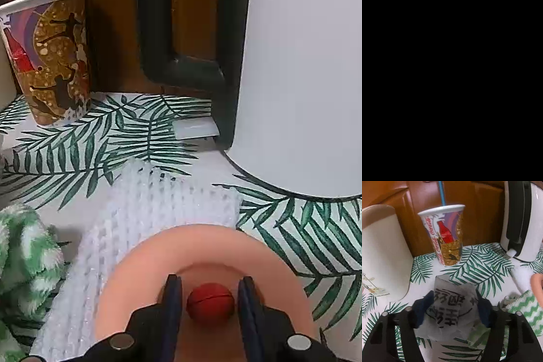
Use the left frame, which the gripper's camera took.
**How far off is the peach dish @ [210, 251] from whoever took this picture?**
13.1 cm

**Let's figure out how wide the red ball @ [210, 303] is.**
1.8 cm

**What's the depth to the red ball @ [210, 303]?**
10.5 cm

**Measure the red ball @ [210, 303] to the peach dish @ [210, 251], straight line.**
3.1 cm

